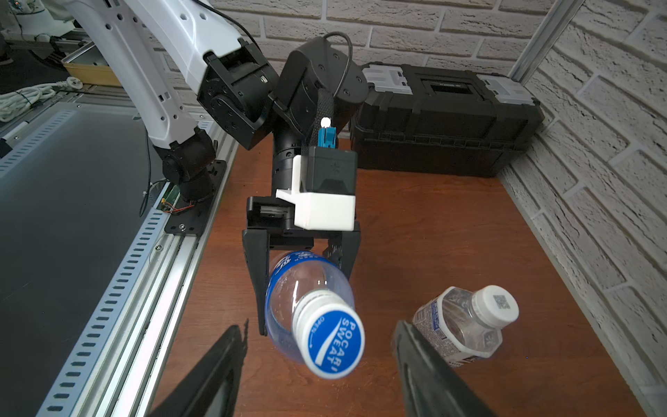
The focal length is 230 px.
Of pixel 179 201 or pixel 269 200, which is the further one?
pixel 179 201

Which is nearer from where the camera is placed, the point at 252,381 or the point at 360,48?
the point at 252,381

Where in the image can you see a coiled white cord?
(25,97)

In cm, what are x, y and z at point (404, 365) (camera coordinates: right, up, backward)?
(3.2, -5.8, -9.0)

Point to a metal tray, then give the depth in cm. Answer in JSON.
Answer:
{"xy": [86, 66], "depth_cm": 67.5}

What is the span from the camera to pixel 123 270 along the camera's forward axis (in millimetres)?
405

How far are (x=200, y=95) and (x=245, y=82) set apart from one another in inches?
2.30

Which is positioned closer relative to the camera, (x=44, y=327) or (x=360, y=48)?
(x=44, y=327)

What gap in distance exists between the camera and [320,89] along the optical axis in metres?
0.19

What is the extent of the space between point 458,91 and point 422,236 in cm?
32.8

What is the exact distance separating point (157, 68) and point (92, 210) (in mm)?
324

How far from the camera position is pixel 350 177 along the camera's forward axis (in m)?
0.14

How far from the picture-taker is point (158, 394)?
0.32 m

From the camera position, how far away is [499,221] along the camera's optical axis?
1.768ft

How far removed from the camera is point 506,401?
0.34 meters

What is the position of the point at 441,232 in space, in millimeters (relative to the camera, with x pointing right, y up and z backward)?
(261, -56, -508)

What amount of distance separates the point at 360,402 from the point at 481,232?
40.7cm

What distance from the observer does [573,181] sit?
1.544ft

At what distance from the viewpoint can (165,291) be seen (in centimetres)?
39.2
